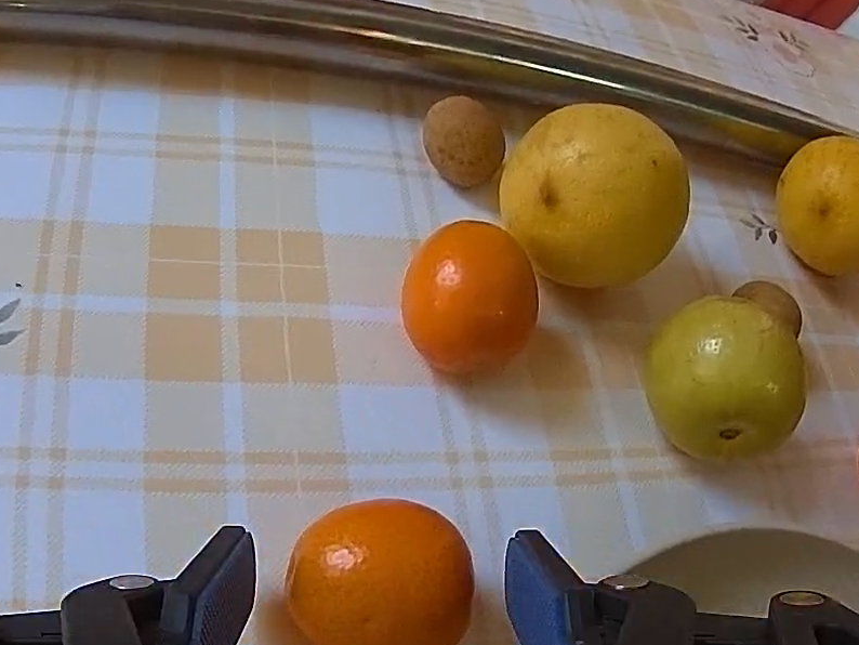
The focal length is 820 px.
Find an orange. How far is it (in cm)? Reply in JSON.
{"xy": [379, 579], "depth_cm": 15.3}
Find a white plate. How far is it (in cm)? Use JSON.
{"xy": [768, 564], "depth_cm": 19.0}
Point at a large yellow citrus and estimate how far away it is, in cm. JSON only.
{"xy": [595, 195], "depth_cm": 20.9}
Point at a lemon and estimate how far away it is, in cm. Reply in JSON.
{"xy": [841, 203], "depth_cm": 25.8}
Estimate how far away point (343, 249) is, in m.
0.232
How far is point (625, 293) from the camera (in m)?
0.255
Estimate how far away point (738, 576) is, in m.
0.188
